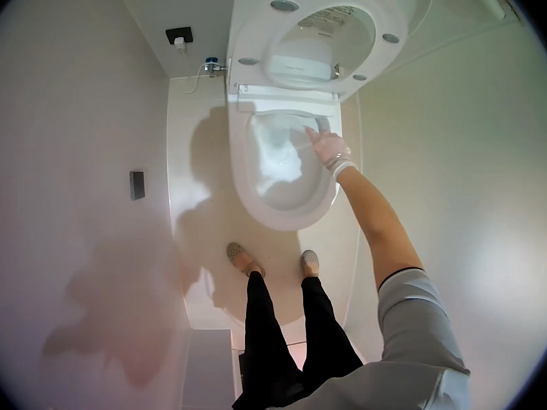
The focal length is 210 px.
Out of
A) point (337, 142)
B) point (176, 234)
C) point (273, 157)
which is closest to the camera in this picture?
point (337, 142)

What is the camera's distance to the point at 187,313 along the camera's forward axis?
1088 millimetres

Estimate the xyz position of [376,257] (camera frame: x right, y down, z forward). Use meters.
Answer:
(0.166, 0.084, 0.301)

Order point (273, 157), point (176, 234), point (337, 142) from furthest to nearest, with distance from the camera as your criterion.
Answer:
point (176, 234), point (273, 157), point (337, 142)

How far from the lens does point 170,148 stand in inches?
35.78

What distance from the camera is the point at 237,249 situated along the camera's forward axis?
1.039 m

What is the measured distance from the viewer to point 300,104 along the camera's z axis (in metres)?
0.593

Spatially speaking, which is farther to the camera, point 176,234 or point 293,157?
point 176,234

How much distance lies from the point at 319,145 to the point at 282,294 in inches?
37.55

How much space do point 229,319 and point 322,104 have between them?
1221mm

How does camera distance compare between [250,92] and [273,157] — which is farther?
[273,157]

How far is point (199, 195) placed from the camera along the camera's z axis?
0.976 metres

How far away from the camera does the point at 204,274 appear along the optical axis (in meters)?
1.050

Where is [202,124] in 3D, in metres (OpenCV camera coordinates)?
(-0.342, -0.388, 0.922)

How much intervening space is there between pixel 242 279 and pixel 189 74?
111.0 centimetres

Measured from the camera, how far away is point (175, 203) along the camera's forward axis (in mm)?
950

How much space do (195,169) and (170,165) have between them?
13.6 centimetres

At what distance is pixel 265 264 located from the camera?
1.113 meters

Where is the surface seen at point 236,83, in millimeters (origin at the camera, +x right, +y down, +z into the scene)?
(-95, -322, 486)

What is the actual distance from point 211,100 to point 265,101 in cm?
49.4

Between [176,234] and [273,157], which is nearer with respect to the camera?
[273,157]

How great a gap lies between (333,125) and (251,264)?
29.88 inches

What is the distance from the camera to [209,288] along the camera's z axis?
1.068 metres
